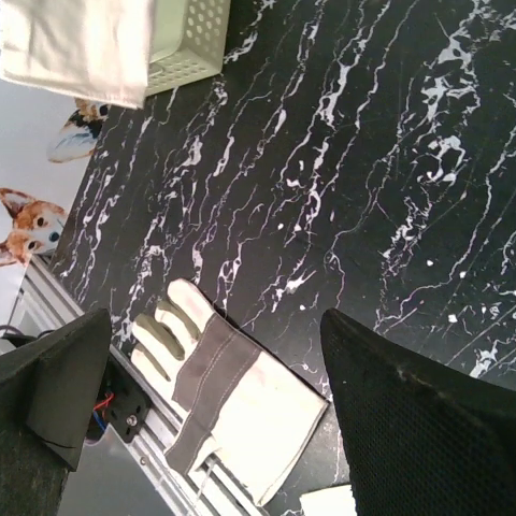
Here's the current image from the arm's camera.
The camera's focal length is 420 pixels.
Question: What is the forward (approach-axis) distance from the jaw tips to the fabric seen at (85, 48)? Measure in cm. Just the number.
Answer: 28.1

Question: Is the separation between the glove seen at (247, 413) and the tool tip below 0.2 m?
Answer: no

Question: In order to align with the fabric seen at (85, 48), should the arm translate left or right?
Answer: left

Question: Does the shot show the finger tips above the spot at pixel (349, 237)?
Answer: no

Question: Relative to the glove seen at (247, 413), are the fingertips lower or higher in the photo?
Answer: higher

